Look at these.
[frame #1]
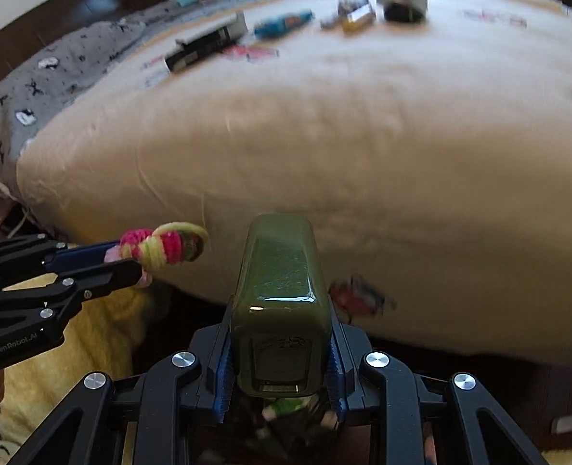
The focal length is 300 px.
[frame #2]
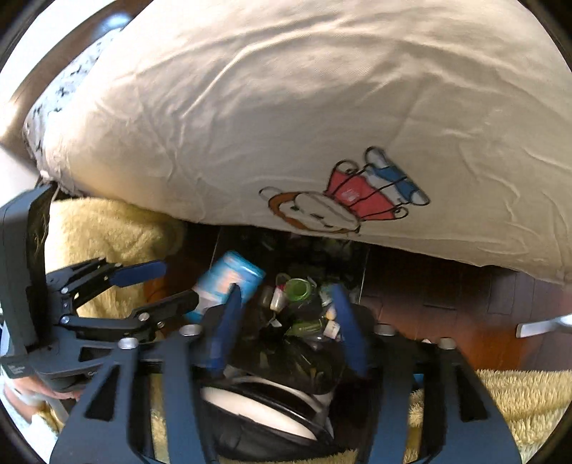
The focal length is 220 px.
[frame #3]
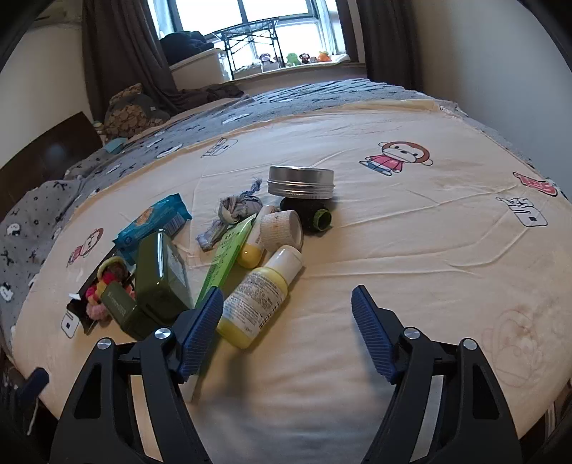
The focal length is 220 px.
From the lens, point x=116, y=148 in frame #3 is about 988 mm away.
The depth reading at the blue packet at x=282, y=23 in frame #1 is 306 mm.
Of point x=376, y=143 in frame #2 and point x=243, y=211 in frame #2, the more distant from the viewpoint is point x=243, y=211 in frame #2.
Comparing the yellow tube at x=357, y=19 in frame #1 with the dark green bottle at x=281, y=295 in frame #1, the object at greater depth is the yellow tube.
